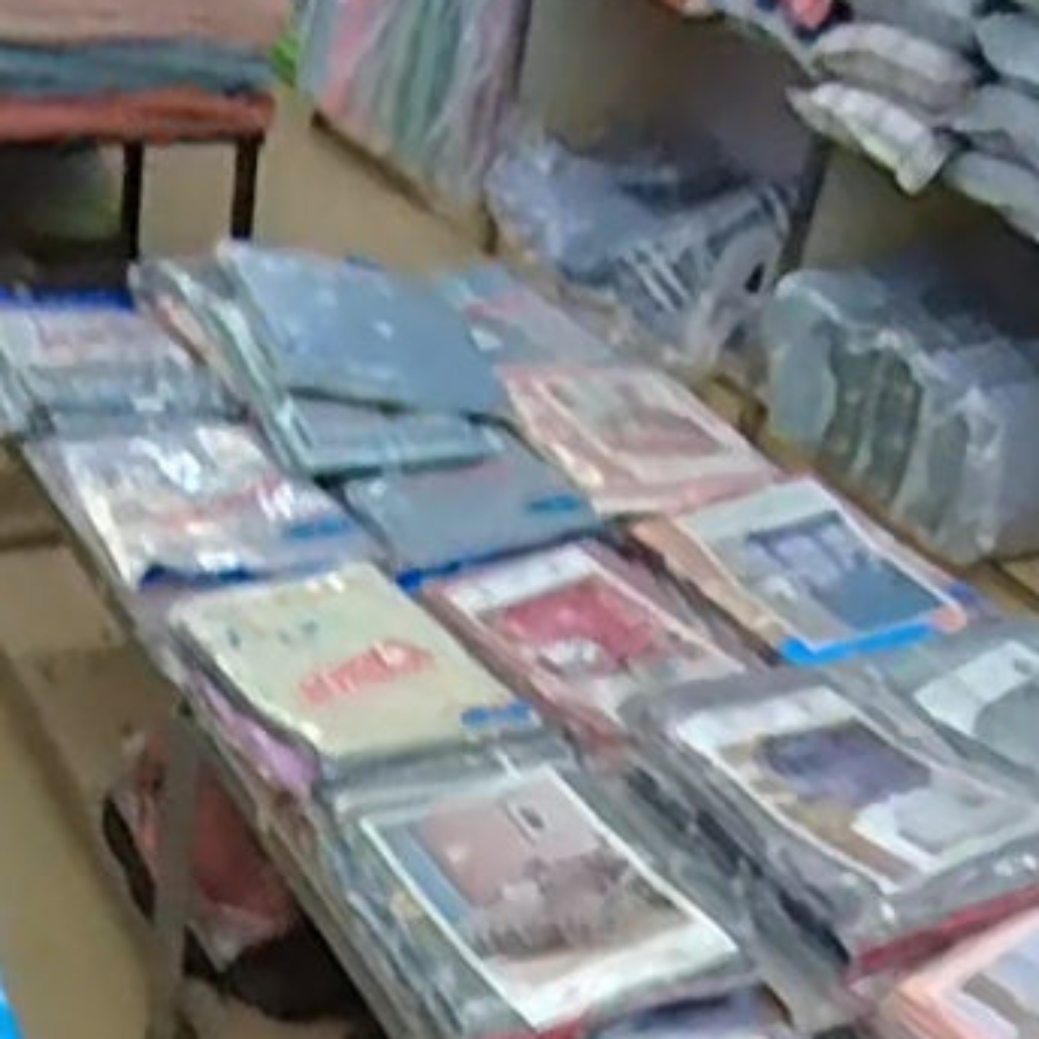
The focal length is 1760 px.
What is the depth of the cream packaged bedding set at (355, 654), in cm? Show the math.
Edge pixels: (167, 619), (540, 727)
Physical size ~ 37.3 cm
Size in pixels = sqrt((540 - 167)**2 + (727 - 619)**2) = 388 px
Distance = focal length * physical size / size in pixels = 1760 * 37.3 / 388 = 169.2 cm
